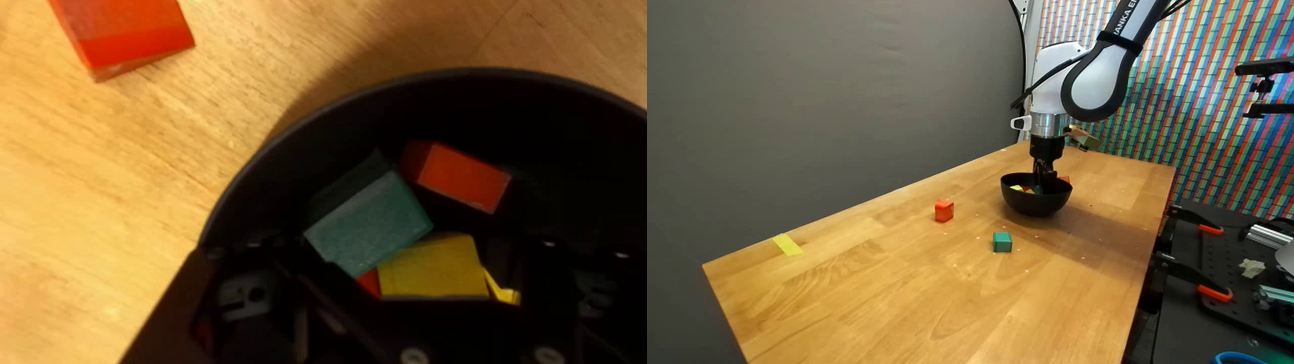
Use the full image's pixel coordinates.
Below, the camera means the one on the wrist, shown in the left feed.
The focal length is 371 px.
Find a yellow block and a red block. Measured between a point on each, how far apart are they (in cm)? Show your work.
Yellow block: at (432, 268), depth ≈ 14.5 cm
Red block: at (462, 177), depth ≈ 13.5 cm
Offset in the image plane ≈ 3.6 cm
Depth offset = 14.5 − 13.5 = 1.0 cm
Straight-line distance = √(offset in the image plane² + depth offset²) = √(3.6² + 1.0²) = 3.7 cm
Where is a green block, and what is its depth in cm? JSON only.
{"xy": [371, 221], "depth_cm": 13.3}
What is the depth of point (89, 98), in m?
0.16
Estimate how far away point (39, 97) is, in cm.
15.7
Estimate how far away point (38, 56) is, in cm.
15.2
